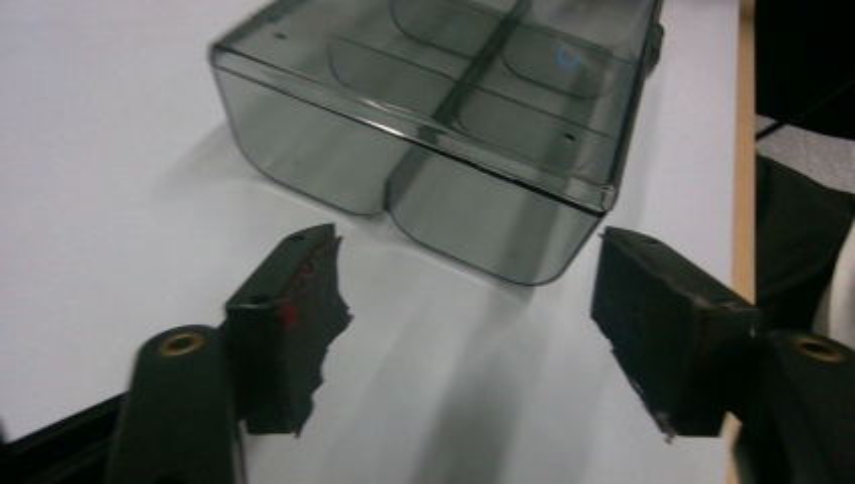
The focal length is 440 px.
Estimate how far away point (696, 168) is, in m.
0.201
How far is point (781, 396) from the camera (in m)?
0.058
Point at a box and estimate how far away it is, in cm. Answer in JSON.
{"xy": [444, 130], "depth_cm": 12.2}
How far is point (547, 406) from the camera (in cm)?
12.8
